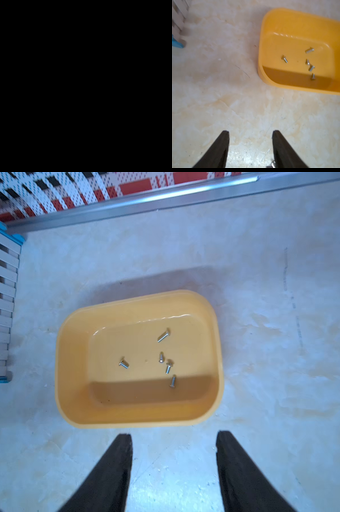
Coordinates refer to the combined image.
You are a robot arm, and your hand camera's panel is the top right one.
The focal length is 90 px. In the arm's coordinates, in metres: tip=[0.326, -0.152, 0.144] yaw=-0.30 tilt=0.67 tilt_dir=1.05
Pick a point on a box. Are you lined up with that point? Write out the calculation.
Box: pixel (288, 87)
Where the gripper would land if it went straight down: (240, 116)
Gap right in the picture ≈ 0.086 m
Gap up in the picture ≈ 0.057 m
Picture right, in the arm's axes = (cos(yaw), sin(yaw)) = (cos(-0.30), sin(-0.30)) = (0.955, -0.296)
Picture up, in the arm's axes = (-sin(yaw), cos(yaw)) = (0.296, 0.955)
Move = gap right · picture right + gap up · picture up = 0.086 · (0.955, -0.296) + 0.057 · (0.296, 0.955) = (0.099, 0.029) m
New position = tip + move = (0.326, -0.152) + (0.099, 0.029) = (0.425, -0.123) m
Distance to move = √(0.099² + 0.029²) = 0.103 m
Lined up (within 0.02 m)? 0.103 ≥ 0.02, so no
